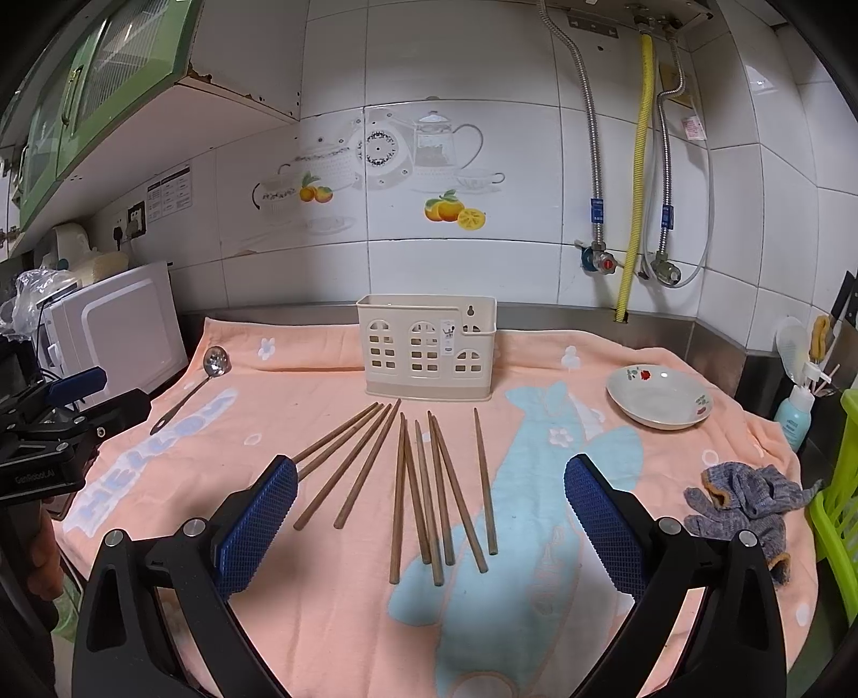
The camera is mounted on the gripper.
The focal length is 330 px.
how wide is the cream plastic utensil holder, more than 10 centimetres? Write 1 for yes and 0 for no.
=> 1
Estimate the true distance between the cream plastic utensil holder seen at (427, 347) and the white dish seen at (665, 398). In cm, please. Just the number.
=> 39.6
